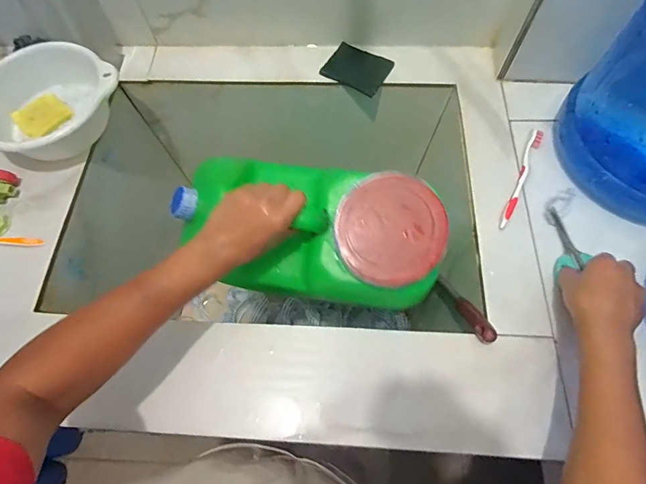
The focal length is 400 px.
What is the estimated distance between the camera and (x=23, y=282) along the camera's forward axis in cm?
56.0

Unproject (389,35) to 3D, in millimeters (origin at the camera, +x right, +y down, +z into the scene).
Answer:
(108, -342, 654)

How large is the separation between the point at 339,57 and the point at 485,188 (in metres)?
0.33

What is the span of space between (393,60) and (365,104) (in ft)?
0.28

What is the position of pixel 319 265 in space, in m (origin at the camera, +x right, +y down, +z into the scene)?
(-0.005, 0.027, 0.476)

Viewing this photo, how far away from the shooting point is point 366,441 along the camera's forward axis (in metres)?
0.48

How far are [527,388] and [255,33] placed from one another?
2.205ft

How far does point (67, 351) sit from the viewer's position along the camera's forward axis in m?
0.35

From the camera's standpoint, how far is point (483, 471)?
3.873 feet

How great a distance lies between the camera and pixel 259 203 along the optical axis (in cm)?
41.4

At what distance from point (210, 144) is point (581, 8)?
0.63 metres

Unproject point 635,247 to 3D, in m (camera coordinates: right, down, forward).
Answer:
(0.400, 0.006, 0.538)

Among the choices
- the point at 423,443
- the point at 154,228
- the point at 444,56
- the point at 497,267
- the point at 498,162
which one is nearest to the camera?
the point at 423,443

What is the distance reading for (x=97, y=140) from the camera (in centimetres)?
63.2

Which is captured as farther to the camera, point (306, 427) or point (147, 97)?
point (147, 97)

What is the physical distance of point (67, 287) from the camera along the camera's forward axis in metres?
0.60

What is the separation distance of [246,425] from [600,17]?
70.0cm

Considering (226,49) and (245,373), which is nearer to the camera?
(245,373)

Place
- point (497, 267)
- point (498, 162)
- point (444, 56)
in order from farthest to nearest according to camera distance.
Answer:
point (444, 56) → point (498, 162) → point (497, 267)

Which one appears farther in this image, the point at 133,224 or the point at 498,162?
the point at 133,224

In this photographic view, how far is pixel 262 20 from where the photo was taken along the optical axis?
0.67m

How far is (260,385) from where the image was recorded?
0.50m

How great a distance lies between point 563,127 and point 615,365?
340mm
